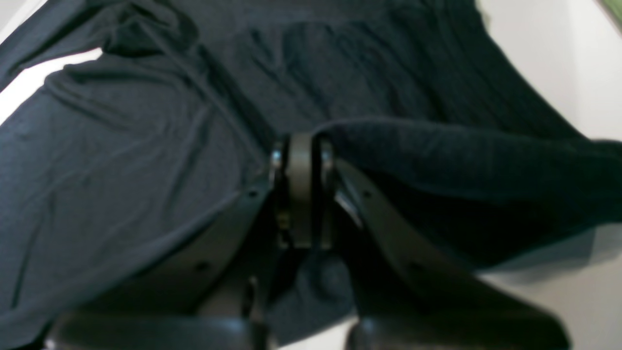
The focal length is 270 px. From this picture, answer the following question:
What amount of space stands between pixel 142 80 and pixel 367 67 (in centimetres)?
22.9

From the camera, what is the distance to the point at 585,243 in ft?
0.460

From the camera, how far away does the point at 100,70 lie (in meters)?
0.289

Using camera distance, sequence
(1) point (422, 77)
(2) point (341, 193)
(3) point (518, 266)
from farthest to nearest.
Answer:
(1) point (422, 77) → (3) point (518, 266) → (2) point (341, 193)

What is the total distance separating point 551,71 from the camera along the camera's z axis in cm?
16.3

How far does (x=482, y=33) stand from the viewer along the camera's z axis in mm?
178

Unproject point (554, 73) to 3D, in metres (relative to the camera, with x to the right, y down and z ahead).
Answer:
(0.150, -0.063, 0.162)

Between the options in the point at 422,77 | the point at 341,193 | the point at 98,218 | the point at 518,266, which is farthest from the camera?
the point at 98,218

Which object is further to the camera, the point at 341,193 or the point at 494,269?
the point at 494,269

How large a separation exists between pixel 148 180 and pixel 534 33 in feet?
1.038

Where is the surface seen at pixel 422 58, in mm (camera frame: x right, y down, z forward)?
(78, -83, 188)

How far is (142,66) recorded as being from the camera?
27.4cm

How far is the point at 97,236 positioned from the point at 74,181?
7.1 cm

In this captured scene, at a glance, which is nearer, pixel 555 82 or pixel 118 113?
pixel 555 82

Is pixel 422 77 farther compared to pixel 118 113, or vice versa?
pixel 118 113

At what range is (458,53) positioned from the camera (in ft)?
0.592

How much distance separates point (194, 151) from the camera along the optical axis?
0.231 metres

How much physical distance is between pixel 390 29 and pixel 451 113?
7.9 cm

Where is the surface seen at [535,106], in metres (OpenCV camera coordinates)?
(0.137, -0.042, 0.161)

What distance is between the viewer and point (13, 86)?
1.126ft

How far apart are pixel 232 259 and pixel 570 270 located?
18.0cm

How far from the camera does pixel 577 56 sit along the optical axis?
16.0 cm

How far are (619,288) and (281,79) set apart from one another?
24.6 cm
